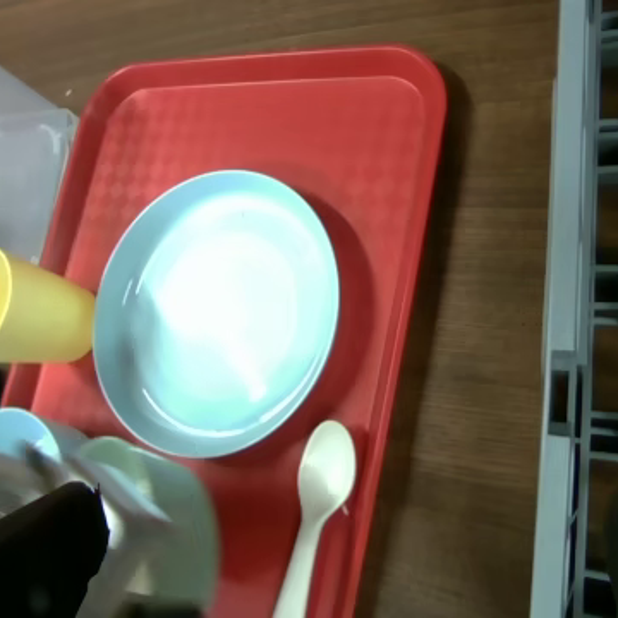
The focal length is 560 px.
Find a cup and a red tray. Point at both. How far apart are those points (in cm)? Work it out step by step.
Cup: pixel (9, 315), depth ≈ 33.3 cm
Red tray: pixel (323, 119), depth ≈ 37.2 cm
Difference in the image plane ≈ 22.8 cm
Depth difference = 37.2 - 33.3 = 3.9 cm
Total distance = sqrt(difference in the image plane^2 + depth difference^2) = sqrt(22.8^2 + 3.9^2) = 23.1 cm
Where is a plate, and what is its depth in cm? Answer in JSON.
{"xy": [220, 285], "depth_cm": 37.2}
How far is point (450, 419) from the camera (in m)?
0.302
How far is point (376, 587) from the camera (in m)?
0.297
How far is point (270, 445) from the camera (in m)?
0.336
